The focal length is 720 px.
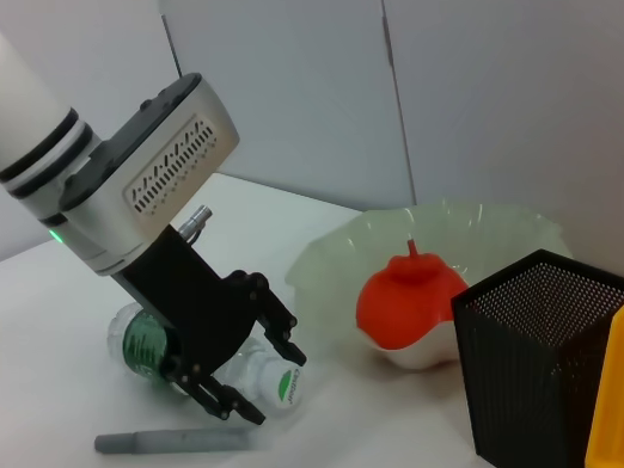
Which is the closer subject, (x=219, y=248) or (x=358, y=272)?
(x=358, y=272)

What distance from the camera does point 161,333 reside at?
1.752ft

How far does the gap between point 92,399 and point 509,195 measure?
1.303 ft

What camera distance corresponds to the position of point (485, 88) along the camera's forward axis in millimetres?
621

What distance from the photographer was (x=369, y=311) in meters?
0.52

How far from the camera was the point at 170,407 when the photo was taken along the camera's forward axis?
554mm

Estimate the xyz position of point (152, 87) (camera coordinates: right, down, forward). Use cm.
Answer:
(-21.8, -20.0, 98.3)

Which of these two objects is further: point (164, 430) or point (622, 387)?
point (164, 430)

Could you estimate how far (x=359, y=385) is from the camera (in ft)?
1.74

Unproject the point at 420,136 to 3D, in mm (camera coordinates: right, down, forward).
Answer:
(105, -95, 706)

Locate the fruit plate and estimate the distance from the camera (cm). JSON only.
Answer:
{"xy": [500, 236], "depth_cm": 61.3}

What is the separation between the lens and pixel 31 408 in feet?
1.94

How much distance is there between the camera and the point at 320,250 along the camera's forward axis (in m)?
0.61

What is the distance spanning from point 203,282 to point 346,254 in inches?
8.45

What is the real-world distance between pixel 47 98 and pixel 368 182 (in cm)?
45.4

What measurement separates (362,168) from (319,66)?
0.12 meters

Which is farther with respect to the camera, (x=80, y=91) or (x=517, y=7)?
(x=80, y=91)

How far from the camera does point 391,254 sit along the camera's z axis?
2.128 feet
